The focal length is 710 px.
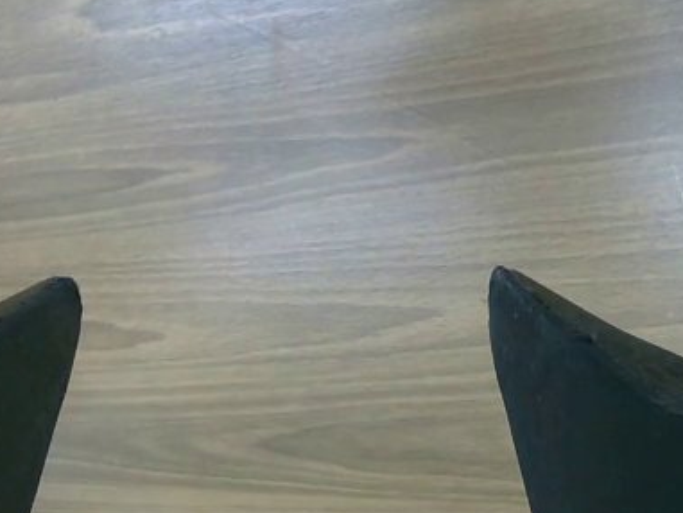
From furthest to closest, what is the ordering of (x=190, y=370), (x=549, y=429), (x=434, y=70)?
(x=190, y=370), (x=434, y=70), (x=549, y=429)

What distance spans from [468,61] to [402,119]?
0.032 m

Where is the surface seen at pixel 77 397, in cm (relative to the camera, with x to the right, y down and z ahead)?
(-13.9, 7.4, 37.3)

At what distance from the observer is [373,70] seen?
0.254 m

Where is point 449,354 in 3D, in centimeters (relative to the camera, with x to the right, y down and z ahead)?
(4.4, 4.0, 29.9)

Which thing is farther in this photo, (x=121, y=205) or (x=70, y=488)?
(x=70, y=488)

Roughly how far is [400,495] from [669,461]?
10.95 inches

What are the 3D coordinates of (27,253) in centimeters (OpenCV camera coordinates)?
(-15.3, -0.1, 33.9)

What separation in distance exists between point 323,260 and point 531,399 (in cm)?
17.7

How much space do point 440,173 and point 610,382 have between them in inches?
7.06

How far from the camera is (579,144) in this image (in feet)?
0.810

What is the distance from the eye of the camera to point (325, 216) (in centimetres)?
28.6

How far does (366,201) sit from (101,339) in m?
0.160

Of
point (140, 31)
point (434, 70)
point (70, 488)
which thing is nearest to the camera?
point (434, 70)

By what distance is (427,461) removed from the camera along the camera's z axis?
0.328m

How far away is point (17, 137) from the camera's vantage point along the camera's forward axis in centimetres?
31.0

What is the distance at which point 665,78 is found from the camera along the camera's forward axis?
230 mm

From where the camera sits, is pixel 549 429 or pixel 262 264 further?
pixel 262 264

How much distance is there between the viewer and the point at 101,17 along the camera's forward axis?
0.893 feet

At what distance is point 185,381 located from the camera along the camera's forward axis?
34.6 cm

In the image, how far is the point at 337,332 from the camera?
30.9cm

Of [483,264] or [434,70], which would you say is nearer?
[434,70]

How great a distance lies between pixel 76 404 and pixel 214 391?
0.086 m
